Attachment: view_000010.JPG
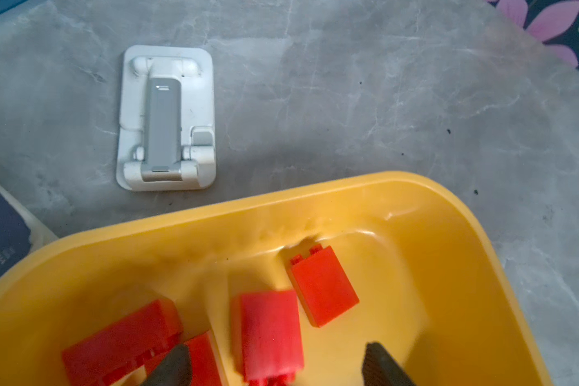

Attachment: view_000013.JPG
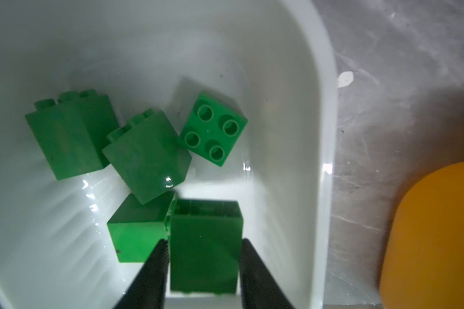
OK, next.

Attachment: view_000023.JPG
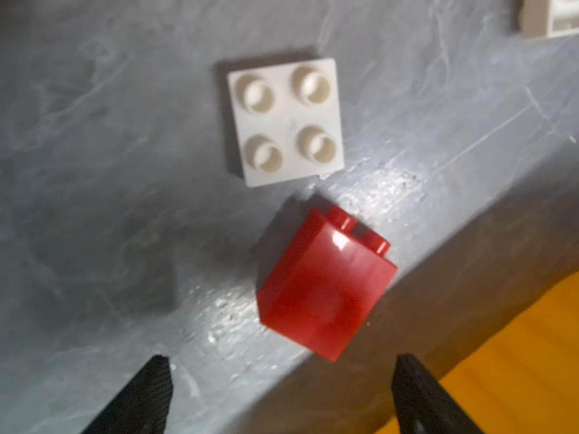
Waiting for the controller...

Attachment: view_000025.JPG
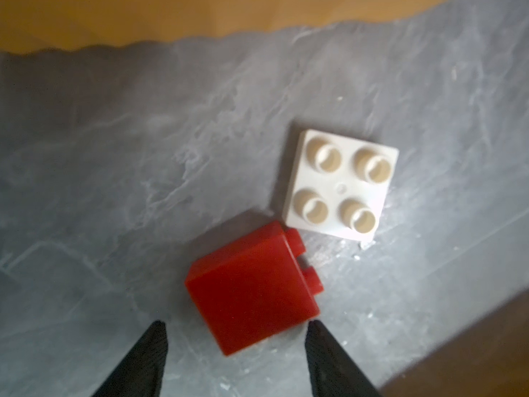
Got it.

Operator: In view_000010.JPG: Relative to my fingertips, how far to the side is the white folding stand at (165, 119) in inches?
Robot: Left 3.0 inches
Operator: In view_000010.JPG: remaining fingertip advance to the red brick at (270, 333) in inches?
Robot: 1.7 inches
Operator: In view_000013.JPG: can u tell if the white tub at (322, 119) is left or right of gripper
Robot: Right
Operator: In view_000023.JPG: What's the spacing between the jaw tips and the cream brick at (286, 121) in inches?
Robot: 2.8 inches
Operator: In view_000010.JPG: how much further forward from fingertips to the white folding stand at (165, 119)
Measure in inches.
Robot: 5.0 inches
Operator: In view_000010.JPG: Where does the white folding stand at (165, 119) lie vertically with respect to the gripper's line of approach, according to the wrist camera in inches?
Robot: Up 2.0 inches
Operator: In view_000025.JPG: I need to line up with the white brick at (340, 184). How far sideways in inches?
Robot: Right 1.4 inches
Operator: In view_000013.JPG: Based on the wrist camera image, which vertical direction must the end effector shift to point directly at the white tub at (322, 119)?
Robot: Up
